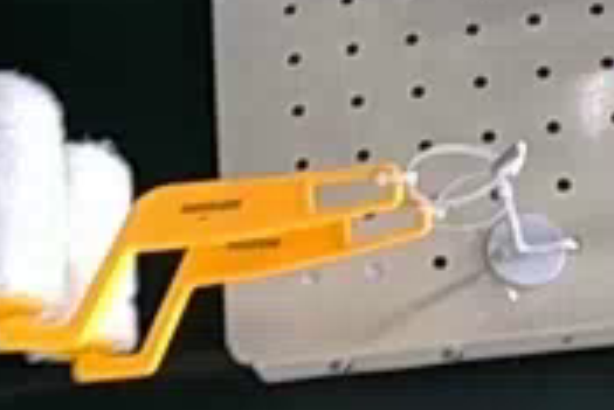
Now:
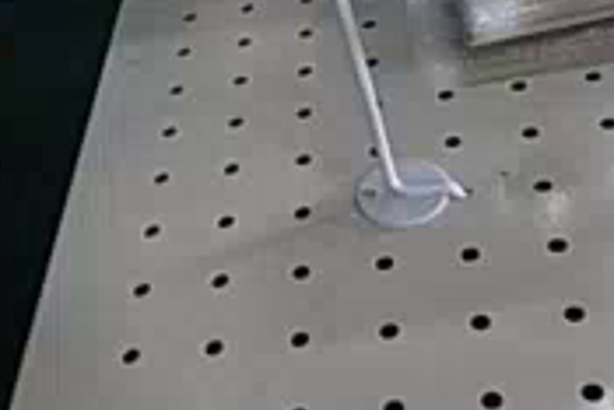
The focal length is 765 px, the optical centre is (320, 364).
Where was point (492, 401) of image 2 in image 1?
[543, 72]
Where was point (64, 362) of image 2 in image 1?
[247, 67]
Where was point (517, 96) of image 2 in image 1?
out of view
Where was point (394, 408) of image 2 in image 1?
[481, 81]
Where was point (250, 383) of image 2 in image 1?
[382, 73]
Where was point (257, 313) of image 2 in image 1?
[379, 22]
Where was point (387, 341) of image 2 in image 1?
[472, 37]
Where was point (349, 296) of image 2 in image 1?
[442, 5]
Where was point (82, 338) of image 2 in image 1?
[255, 49]
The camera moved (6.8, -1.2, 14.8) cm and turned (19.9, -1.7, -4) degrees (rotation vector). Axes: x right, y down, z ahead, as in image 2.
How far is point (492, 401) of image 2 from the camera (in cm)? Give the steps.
In image 1: (543, 72)
Lens distortion: small
Without the rotation = (543, 72) rotated by (-19.9, 1.7, 4) degrees = (563, 365)
Shift in x = 563 - 492 = 71 px
Pixels from centre = 563 - 320 = 243 px
Depth = (focal length * move right - pixels from centre * move ahead) / shift = (765 * 6.8 - 243 * 14.8) / 71 = (5202 - 3596.4) / 71 = 1605.6 / 71 = 22.6 cm
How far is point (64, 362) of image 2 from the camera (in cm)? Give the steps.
In image 1: (247, 67)
Lens distortion: small
Without the rotation = (247, 67) rotated by (-19.9, 1.7, 4) degrees = (285, 343)
Shift in x = 285 - 64 = 221 px
Pixels from centre = 285 - 320 = -35 px
Depth = (focal length * move right - pixels from centre * move ahead) / shift = (765 * 6.8 - (-35) * 14.8) / 221 = (5202 - (-518)) / 221 = 5720 / 221 = 25.9 cm
